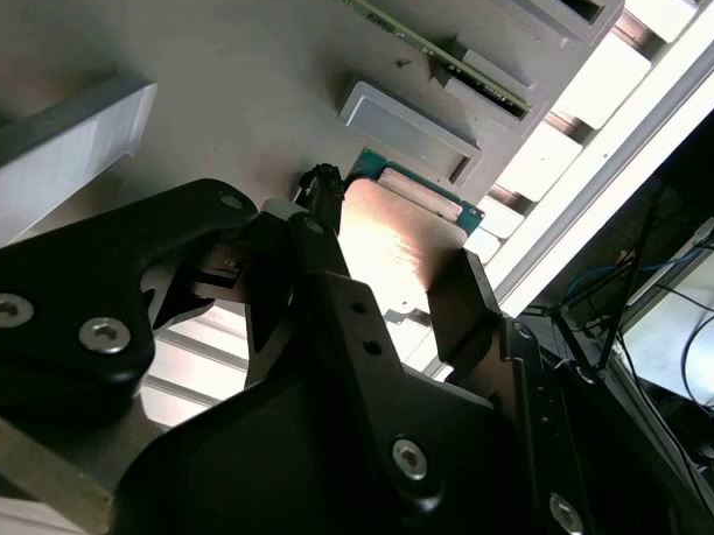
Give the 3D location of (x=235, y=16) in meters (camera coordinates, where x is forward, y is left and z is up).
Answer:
(0.166, 0.044, 0.091)

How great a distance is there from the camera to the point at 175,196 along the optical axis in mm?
102

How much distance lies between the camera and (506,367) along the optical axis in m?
0.103

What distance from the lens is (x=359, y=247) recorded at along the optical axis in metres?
0.152

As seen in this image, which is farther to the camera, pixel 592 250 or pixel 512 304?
pixel 592 250

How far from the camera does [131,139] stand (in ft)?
0.610

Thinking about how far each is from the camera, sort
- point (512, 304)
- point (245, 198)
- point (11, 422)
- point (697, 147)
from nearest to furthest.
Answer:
point (11, 422), point (245, 198), point (512, 304), point (697, 147)

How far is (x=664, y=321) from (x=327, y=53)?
1.296 m

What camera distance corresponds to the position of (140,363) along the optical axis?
0.219 ft

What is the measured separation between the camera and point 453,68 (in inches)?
6.27

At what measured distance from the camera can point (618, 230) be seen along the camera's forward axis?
1177mm

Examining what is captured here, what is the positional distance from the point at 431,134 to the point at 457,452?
0.132 meters

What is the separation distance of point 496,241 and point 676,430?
175.7cm

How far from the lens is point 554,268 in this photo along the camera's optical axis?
23.5 cm

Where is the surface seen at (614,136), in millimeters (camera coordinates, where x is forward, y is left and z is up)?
(198, -112, 57)

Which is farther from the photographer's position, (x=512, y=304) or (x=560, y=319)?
(x=560, y=319)

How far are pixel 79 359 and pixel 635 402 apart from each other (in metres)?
1.202

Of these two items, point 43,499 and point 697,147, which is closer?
point 43,499

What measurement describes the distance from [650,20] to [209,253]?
185mm

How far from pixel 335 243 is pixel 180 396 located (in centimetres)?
21.8

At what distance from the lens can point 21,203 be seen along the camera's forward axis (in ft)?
0.402

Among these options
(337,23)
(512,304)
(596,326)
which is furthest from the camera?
(596,326)

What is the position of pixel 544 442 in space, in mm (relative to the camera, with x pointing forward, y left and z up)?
(82, -33, -31)
